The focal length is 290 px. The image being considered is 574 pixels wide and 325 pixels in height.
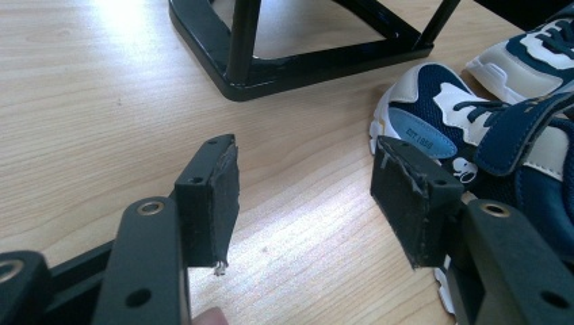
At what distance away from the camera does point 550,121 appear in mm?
130

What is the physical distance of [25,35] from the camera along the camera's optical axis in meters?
0.213

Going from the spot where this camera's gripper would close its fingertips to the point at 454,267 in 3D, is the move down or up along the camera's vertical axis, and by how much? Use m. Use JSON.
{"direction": "down", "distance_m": 0.025}

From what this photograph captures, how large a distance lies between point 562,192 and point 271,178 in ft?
0.453

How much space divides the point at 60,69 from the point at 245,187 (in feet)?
0.511

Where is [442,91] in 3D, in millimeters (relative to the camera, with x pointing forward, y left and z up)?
(206, -110, 50)

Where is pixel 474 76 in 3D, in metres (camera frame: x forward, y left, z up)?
(0.325, -0.209, 0.096)

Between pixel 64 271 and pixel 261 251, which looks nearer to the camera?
pixel 64 271

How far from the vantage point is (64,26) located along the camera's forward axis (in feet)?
0.752

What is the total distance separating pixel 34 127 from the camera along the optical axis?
16.9cm

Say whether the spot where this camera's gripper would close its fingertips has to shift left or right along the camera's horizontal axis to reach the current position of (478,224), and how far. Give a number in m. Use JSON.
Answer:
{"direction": "right", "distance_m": 0.033}

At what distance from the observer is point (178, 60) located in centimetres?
23.5

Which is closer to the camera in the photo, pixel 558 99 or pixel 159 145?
pixel 558 99

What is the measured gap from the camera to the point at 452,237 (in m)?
0.077

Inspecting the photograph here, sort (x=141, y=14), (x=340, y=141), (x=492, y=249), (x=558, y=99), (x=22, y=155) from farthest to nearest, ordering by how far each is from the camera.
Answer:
(x=141, y=14), (x=340, y=141), (x=22, y=155), (x=558, y=99), (x=492, y=249)

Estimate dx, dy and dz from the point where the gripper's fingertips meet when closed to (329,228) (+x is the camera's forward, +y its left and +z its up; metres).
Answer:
(0.063, -0.015, -0.037)

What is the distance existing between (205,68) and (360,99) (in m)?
0.135

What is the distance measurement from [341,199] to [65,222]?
15.1 centimetres

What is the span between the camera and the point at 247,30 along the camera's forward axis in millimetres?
185

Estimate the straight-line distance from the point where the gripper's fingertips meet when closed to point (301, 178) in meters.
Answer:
0.081

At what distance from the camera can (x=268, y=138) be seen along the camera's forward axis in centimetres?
20.7

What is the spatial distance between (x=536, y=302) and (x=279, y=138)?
0.173m

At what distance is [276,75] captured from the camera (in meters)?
0.235

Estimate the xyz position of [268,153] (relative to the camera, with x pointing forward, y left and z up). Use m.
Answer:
(0.198, 0.012, 0.006)

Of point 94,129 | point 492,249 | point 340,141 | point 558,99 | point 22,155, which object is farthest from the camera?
point 340,141

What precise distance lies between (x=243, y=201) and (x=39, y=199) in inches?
3.99

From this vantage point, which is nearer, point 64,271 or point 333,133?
point 64,271
